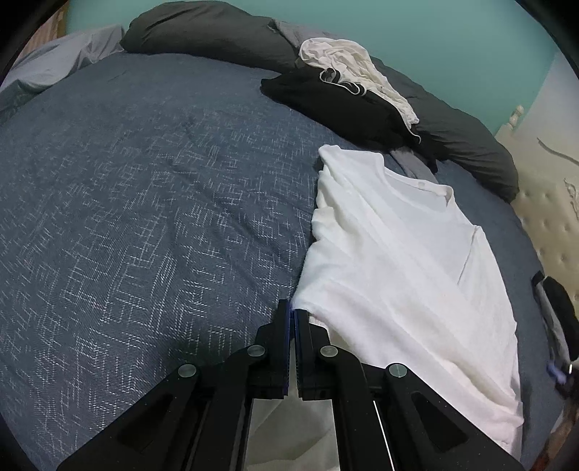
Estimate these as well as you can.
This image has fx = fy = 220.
- The white shirt at x=402, y=268 further away than point x=330, y=155?
- no
- Point x=260, y=182 further away than point x=241, y=285?
- yes
- Point x=425, y=179 further away than the blue bedspread at x=144, y=202?
- yes
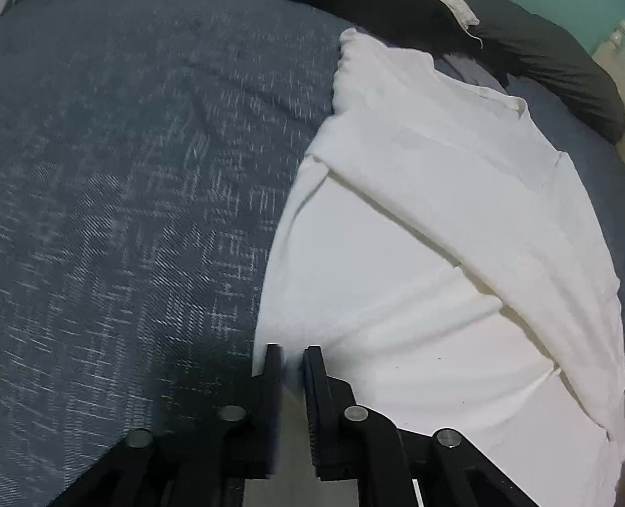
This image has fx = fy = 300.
- The blue patterned bedspread at x=92, y=184 further away than the white shirt at x=461, y=232?
- no
- Point x=514, y=91 further away than point x=266, y=440?
- yes
- Point x=358, y=239 further away than point x=189, y=286?
- yes
